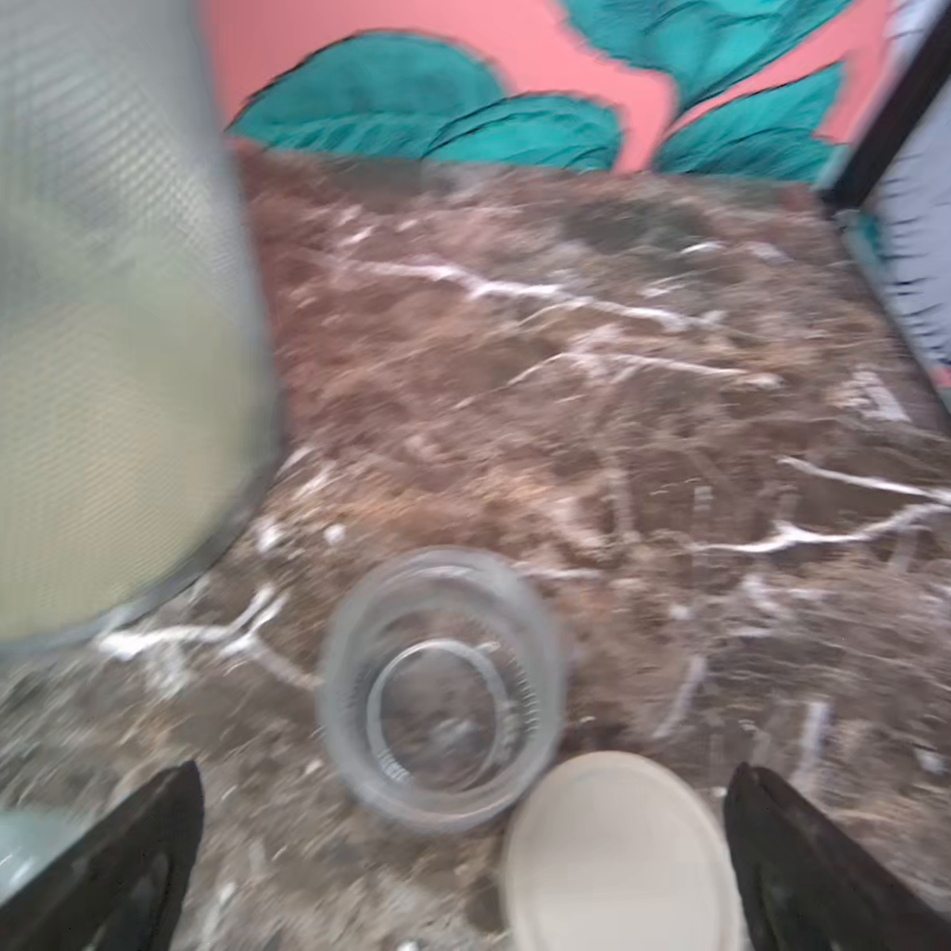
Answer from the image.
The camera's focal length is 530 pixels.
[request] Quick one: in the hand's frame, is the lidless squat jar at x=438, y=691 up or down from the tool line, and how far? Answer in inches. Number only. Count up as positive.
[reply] -3
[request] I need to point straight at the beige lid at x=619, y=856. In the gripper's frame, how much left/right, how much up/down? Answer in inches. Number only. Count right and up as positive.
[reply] +2, -4
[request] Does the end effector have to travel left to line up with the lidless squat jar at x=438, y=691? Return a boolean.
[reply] True
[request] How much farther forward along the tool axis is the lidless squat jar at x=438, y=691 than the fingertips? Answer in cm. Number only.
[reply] 10
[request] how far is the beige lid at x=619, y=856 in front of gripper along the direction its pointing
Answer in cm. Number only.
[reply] 5
